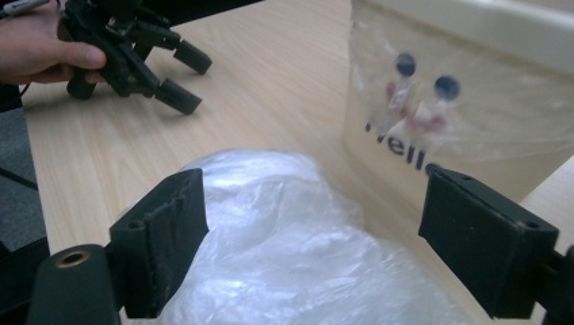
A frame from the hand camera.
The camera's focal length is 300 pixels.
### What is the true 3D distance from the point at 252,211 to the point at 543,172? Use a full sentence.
In the real scene, the point at 252,211 and the point at 543,172 are separated by 16.9 centimeters, point to point.

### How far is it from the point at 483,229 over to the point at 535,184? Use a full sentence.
The straight-line distance between the point at 483,229 and the point at 535,184 is 12.1 centimeters.

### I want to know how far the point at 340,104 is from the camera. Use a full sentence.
By my estimate, the point at 340,104 is 31.4 centimeters from the camera.

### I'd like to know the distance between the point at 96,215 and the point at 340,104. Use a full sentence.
Taking depth into account, the point at 96,215 and the point at 340,104 are 24.6 centimeters apart.

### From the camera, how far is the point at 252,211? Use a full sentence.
From where the picture was taken, the point at 252,211 is about 21.1 centimeters away.

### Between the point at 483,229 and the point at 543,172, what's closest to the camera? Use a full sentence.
Checking the point at 483,229 against the point at 543,172, the one with less depth is the point at 483,229.

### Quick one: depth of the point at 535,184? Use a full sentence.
The depth at the point at 535,184 is 15.7 centimeters.

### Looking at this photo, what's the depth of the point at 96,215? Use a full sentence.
In camera coordinates, the point at 96,215 has a depth of 23.0 centimeters.

